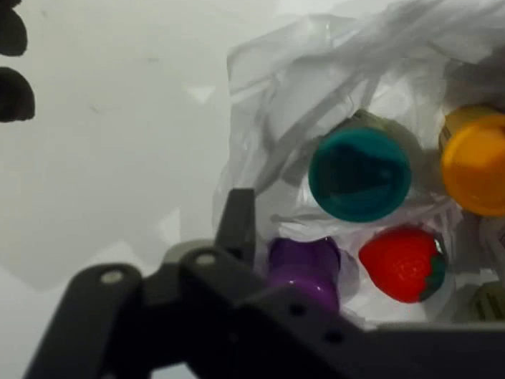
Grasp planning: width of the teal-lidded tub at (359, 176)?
It's about 2.0 inches across.
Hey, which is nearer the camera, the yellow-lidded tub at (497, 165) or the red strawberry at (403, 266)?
The yellow-lidded tub, it seems.
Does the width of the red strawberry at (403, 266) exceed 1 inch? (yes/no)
yes
